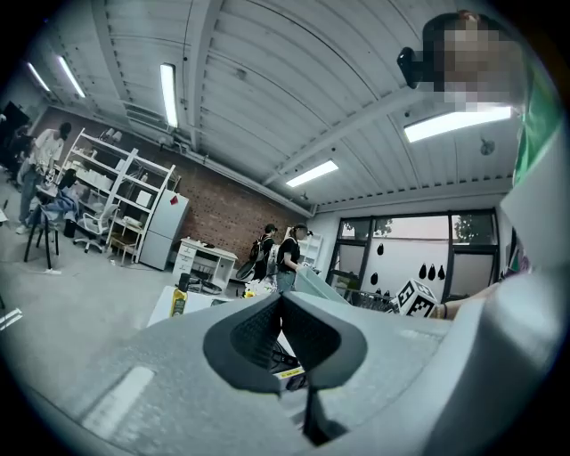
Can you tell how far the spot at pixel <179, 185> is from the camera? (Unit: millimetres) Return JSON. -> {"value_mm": 2710}
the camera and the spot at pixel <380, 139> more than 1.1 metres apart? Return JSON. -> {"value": true}
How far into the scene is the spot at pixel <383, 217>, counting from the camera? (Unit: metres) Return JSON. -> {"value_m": 2.819}
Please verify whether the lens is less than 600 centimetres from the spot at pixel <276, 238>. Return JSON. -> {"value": true}
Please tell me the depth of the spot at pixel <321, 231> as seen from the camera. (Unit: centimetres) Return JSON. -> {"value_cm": 396.1}
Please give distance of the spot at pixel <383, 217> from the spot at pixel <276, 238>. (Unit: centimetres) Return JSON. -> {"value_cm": 295.4}
